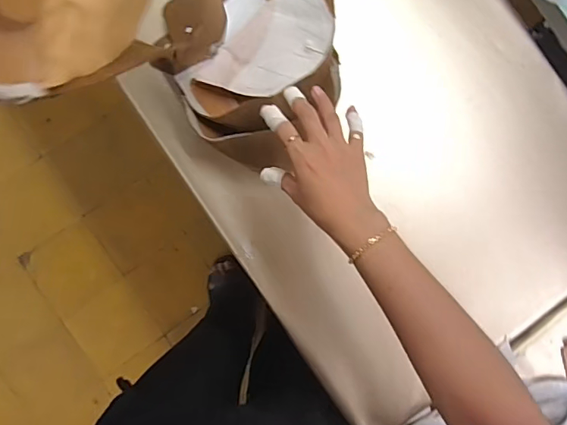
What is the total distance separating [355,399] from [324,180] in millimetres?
336

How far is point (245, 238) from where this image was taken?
24.72 inches

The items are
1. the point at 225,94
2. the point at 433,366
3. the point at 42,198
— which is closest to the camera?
the point at 433,366

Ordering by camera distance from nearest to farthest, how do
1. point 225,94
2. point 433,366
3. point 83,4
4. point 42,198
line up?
point 433,366, point 83,4, point 225,94, point 42,198

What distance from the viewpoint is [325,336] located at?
62.5 centimetres

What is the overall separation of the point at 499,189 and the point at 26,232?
1.242 metres

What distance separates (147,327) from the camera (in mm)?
1334

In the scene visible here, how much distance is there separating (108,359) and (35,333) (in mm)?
201

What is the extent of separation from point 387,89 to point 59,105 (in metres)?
1.049

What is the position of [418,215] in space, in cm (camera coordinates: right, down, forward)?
(19.6, 0.4, 65.1)

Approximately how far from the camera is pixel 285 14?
0.580 meters

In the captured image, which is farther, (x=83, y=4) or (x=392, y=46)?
(x=392, y=46)

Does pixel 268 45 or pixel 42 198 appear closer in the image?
pixel 268 45

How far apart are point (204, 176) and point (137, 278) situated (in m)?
0.819

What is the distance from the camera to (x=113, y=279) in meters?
1.359

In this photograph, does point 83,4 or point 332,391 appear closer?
point 83,4

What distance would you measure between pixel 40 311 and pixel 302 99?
114.1 cm

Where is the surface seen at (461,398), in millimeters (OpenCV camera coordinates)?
(140, 144, 359)

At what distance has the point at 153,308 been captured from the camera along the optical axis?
4.412ft

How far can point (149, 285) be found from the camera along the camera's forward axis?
53.33 inches

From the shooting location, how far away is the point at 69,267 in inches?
53.19

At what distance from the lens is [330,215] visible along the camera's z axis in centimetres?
43.3

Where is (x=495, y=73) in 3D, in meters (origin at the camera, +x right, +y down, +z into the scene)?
(0.307, -0.201, 0.629)
